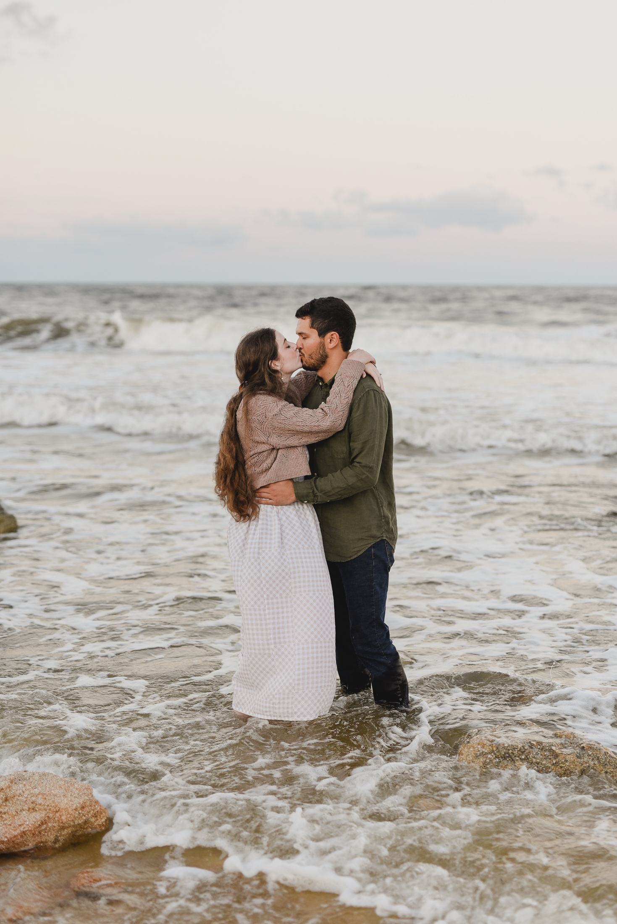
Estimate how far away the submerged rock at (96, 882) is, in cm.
268.0
